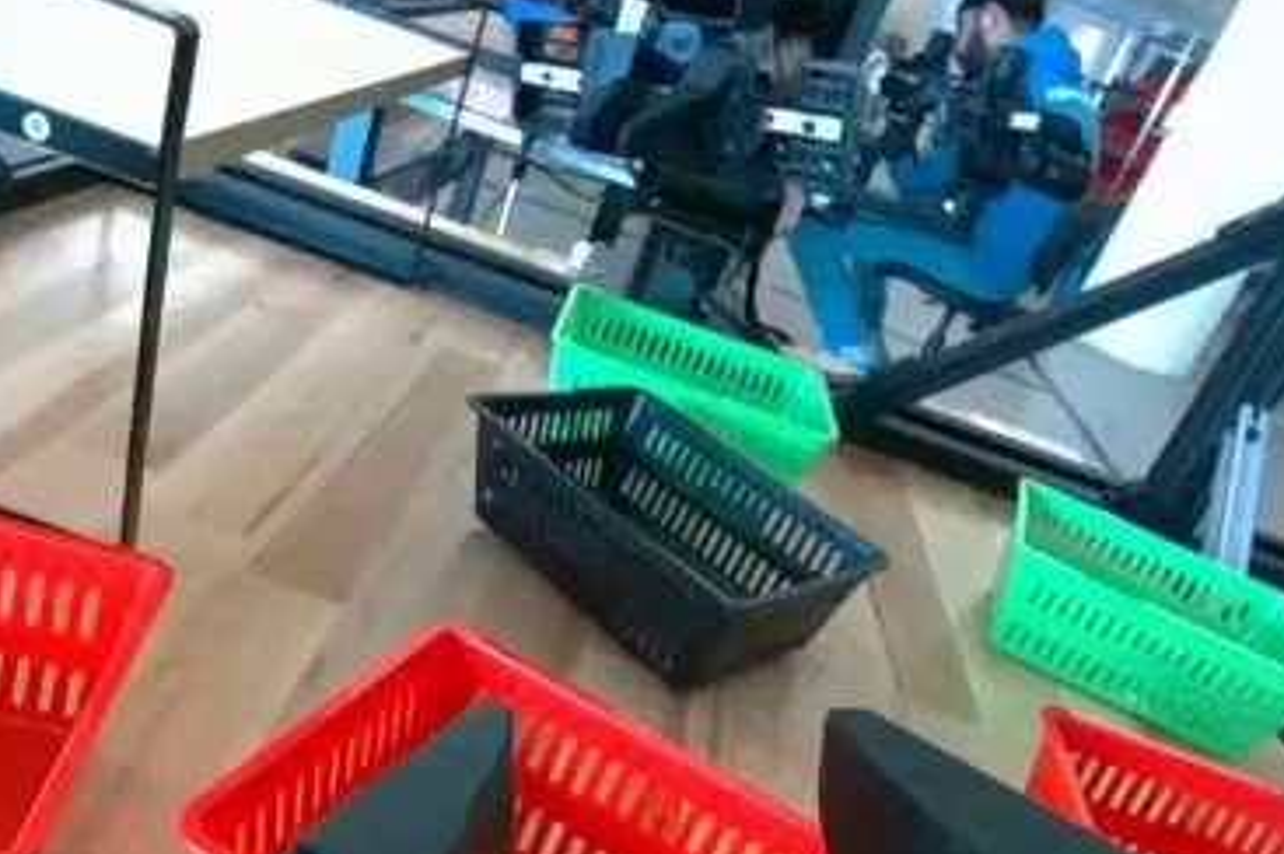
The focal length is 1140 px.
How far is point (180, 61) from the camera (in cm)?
29.4
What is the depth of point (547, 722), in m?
0.316
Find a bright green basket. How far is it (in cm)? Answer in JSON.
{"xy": [1124, 614], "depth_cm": 53.2}
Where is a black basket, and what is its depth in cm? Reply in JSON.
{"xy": [683, 505], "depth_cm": 54.4}
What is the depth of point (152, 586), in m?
0.291
